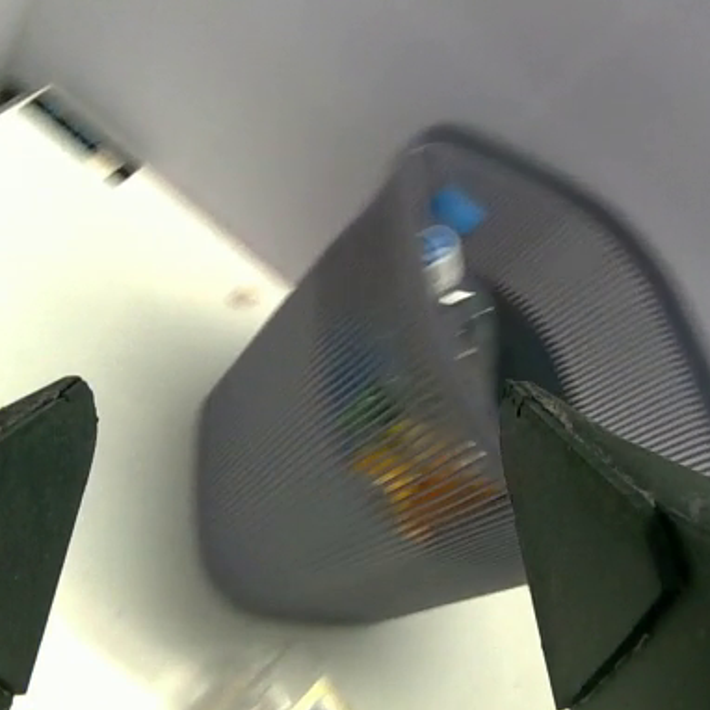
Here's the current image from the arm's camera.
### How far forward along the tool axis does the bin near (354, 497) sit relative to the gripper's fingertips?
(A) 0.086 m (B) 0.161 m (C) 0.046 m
A

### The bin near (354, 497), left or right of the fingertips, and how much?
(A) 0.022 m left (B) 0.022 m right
B

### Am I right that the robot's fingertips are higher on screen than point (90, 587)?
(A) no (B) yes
B

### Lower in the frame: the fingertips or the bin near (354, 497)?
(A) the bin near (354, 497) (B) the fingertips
A

